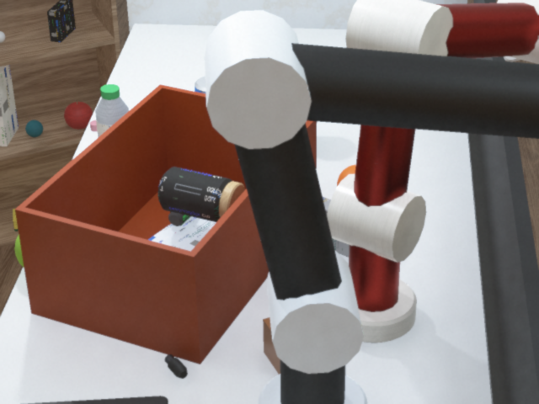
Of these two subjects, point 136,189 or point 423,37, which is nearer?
point 423,37

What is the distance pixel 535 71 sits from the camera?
3.873 ft

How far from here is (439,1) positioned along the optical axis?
2321mm

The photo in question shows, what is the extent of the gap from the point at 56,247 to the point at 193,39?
90.5 cm

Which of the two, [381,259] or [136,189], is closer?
[381,259]

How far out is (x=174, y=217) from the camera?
1.66 metres

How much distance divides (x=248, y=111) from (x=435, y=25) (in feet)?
1.11

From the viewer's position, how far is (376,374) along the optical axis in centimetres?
150.3

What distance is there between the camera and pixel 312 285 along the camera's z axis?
127.5 cm

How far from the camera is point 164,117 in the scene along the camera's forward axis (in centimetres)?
183.1

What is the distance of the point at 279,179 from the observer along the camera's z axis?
3.932 ft

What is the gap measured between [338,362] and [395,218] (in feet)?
0.74

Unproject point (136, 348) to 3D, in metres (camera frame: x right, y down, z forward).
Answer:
(-0.174, 0.192, 1.553)

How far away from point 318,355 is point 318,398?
8.0 centimetres

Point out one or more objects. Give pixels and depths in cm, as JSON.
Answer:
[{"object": "jar", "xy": [197, 194], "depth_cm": 160.1}]

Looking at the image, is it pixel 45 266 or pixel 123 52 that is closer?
pixel 45 266

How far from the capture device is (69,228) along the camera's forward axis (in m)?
1.50

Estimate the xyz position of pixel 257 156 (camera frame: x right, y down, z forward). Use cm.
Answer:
(-1.2, -4.6, 118.6)
